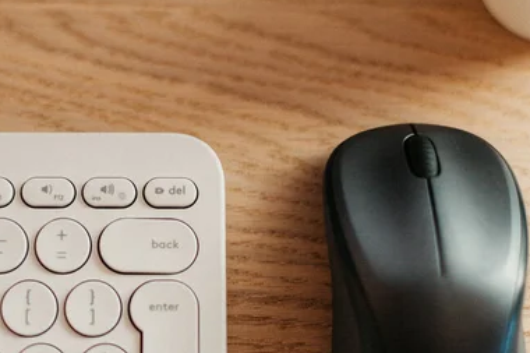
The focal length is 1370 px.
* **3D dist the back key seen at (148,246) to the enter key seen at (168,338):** 3 centimeters
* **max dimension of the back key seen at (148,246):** 3 centimeters
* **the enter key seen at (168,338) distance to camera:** 38 centimeters
